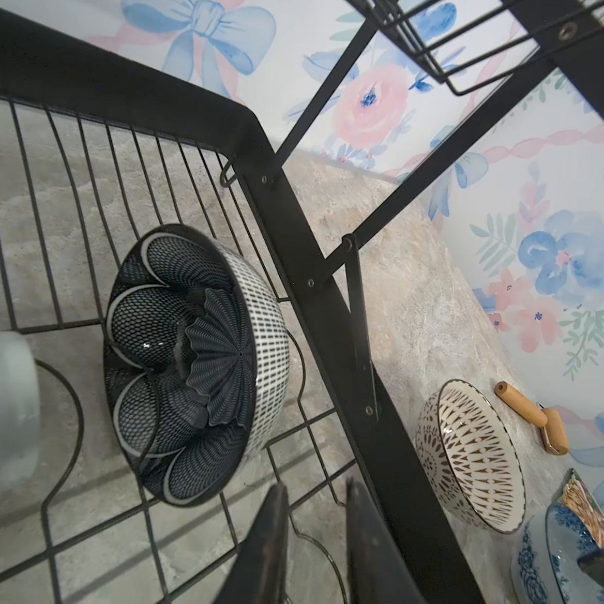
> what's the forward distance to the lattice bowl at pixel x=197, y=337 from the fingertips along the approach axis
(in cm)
9.8
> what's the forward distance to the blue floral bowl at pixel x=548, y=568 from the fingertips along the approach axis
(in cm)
9.5
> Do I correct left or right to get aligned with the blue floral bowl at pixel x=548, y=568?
right
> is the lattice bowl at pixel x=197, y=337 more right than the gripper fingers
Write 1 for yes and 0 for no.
0
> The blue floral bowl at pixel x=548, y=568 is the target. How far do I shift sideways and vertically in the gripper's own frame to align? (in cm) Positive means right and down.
18.5, 21.8
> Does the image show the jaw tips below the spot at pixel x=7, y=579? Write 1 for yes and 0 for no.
0
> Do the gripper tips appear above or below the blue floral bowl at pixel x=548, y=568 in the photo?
above
